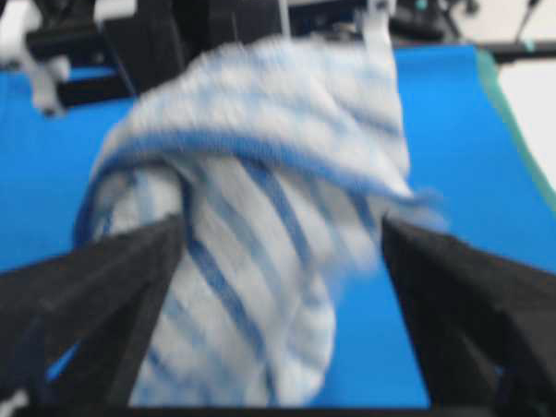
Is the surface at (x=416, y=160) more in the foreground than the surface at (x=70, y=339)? no
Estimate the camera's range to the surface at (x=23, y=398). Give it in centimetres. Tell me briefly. About 8.8 cm from the camera.
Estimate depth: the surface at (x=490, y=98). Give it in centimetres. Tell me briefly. About 62.5 cm.
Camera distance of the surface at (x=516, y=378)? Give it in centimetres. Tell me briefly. It's about 8.9 cm away.
